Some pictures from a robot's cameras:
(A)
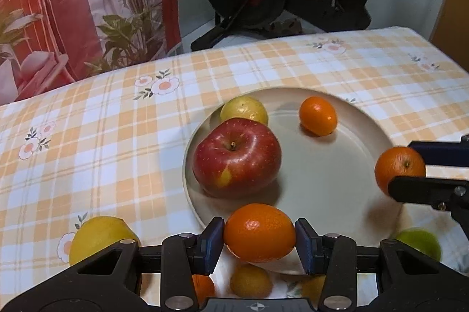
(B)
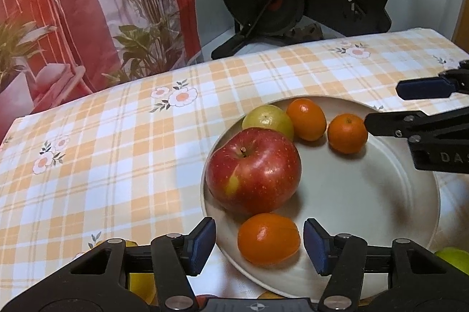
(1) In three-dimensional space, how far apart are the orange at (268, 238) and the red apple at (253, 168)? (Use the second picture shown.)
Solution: 1.8 inches
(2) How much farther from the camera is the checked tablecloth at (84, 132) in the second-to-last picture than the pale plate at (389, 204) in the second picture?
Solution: 2.9 inches
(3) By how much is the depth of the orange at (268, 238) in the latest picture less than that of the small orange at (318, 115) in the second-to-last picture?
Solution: 3.4 inches
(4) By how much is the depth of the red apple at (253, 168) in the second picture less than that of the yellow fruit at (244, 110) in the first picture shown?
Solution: 2.6 inches
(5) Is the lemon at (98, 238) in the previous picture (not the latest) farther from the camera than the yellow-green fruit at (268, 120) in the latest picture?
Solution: no
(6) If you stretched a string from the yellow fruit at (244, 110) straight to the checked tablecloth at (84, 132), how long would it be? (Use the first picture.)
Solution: 8.1 inches
